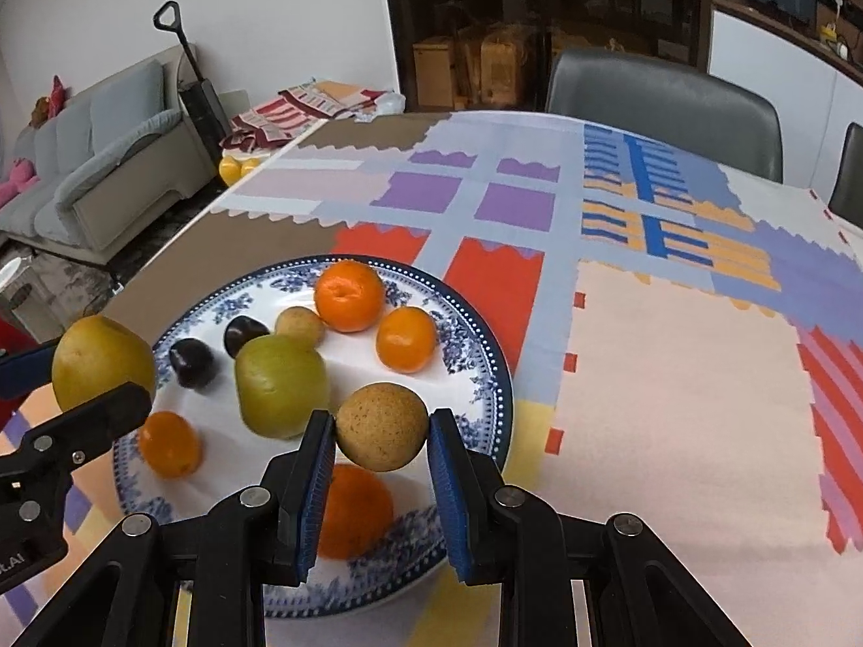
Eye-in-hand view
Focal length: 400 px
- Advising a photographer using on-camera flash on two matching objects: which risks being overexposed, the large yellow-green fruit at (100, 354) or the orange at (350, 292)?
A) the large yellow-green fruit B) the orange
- A
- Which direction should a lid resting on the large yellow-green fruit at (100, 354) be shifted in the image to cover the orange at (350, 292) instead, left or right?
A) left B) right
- B
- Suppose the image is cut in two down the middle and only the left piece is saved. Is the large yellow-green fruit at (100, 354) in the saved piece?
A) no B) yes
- B
